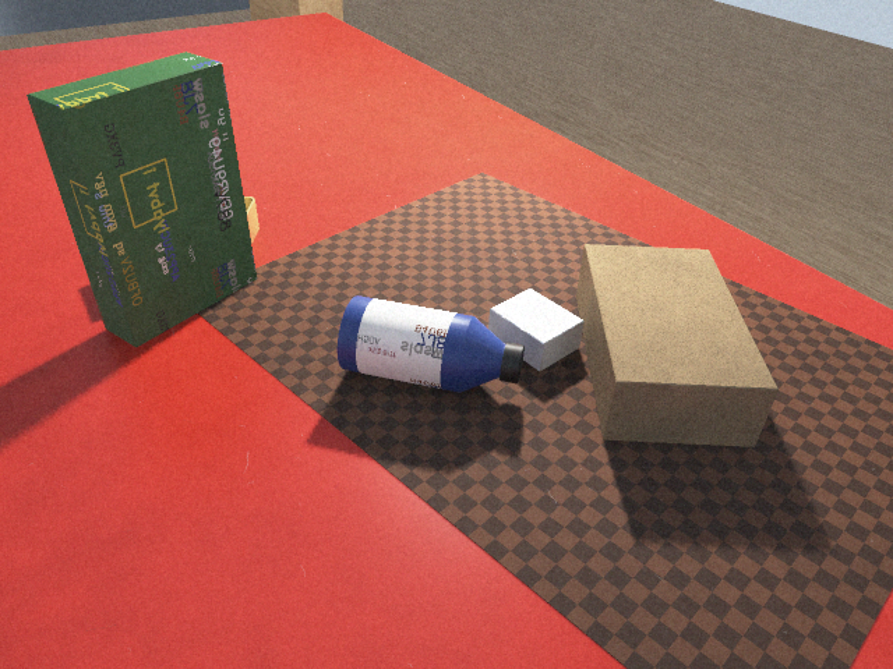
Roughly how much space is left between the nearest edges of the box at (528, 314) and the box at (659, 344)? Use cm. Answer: 0.5
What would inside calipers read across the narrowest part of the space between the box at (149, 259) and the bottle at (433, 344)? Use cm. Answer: 14.2
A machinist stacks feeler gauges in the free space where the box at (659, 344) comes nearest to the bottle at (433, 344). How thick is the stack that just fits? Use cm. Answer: 5.7
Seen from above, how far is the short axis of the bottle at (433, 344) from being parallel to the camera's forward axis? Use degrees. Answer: 15
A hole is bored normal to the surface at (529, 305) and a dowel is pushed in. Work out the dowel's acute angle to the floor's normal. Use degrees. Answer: 0
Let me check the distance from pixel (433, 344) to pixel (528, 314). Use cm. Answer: 10.6
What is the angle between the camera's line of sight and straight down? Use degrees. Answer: 52
